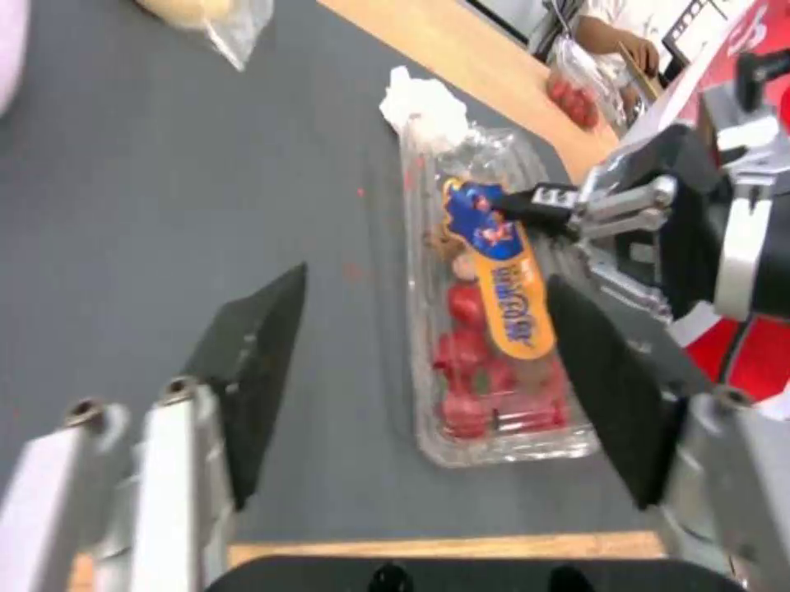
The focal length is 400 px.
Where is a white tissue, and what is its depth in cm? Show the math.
Pixel: (440, 128)
Endpoints: (414, 129), (440, 82)
Apparent size = sqrt((440 - 414)^2 + (129 - 82)^2) = 54 px
Actual size ≈ 4.7 cm
Depth = focal length * actual size / apparent size = 400 * 4.7 / 54 = 34.8 cm
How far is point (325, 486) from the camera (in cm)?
18.5
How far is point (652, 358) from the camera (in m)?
0.095
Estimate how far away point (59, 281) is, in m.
0.169
